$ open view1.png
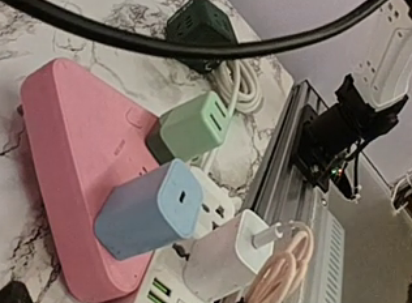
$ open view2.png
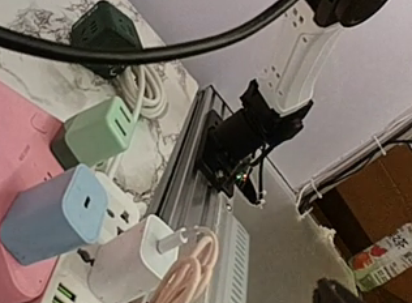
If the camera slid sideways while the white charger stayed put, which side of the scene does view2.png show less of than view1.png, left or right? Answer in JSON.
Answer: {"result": "left"}
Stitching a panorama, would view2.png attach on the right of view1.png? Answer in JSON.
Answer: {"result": "yes"}
